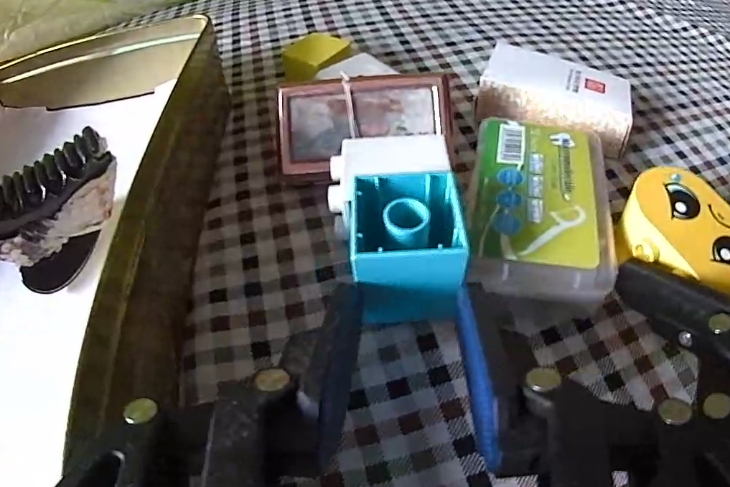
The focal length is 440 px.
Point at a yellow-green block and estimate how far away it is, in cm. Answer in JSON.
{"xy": [317, 54], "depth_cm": 22.3}
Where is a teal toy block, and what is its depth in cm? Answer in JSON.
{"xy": [407, 227], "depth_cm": 13.6}
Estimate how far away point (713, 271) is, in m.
0.111
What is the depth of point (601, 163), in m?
0.157
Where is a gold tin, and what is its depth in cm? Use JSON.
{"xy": [163, 155], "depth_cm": 13.6}
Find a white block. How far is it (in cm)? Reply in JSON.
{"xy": [392, 155], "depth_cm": 15.2}
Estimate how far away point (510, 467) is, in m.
0.063
